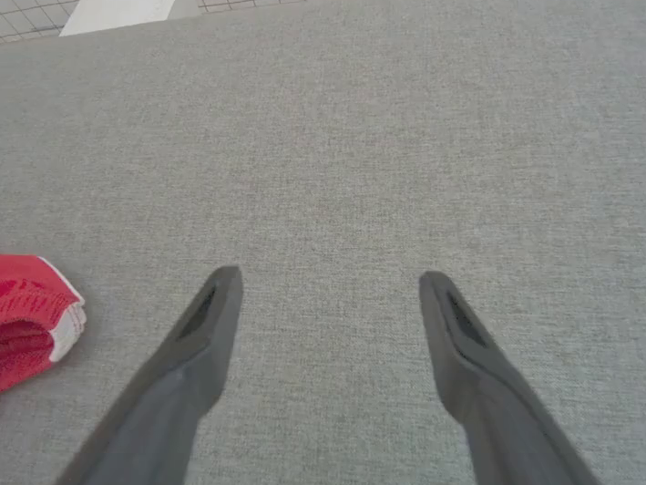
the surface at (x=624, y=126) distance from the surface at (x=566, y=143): 31 mm.
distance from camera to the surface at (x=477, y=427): 76 mm.
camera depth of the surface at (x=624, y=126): 225 mm.
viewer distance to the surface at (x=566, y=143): 224 mm.
